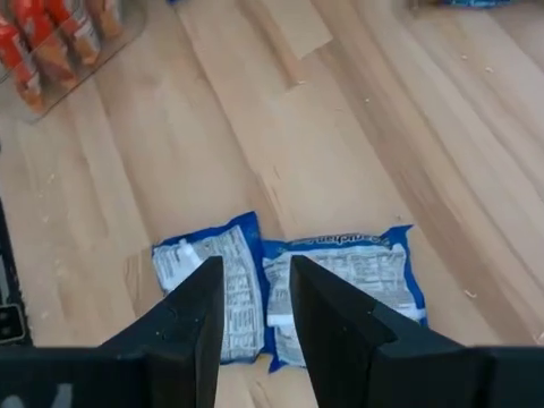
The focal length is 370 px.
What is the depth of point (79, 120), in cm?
48.0
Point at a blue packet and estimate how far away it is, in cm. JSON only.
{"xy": [230, 241], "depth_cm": 34.9}
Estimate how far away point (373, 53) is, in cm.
35.8
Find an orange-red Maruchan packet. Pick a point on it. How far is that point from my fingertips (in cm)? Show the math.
Where the fingertips would meet: at (260, 269), depth ≈ 10.9 cm
Orange-red Maruchan packet: at (88, 51), depth ≈ 46.5 cm
Forward = object depth − fingertip depth = 46.5 − 10.9 = 35.6 cm
Right of the fingertips ≈ -18.4 cm
Down from the fingertips ≈ -21.6 cm
Distance = √(forward² + right² + down²) = √(35.6² + (-18.4)² + (-21.6)²) = 45.5 cm
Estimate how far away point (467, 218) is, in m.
0.308
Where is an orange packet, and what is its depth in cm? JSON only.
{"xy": [49, 45], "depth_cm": 43.3}
